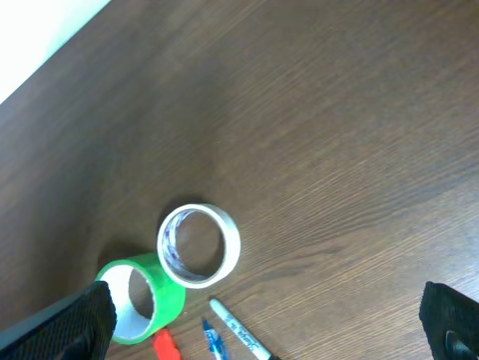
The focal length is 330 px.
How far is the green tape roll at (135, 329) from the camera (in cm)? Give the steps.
Actual size ≈ 8.0 cm
Edge pixels: (134, 257), (153, 332)
Size in pixels = √((153 - 134)² + (332 - 257)²) = 77 px
Depth = focal length · actual size / size in pixels = 330 · 8.0 / 77 = 34.3 cm
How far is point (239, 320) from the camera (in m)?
0.355
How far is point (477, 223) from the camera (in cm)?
29.3
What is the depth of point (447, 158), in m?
0.303
